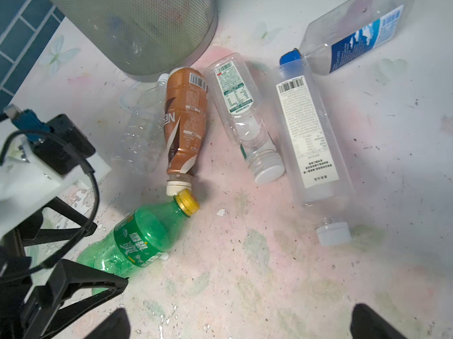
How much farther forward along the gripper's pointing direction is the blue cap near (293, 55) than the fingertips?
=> Approx. 27.3 cm.
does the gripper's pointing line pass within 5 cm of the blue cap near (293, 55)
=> No.
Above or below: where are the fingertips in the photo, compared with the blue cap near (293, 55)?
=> Below.
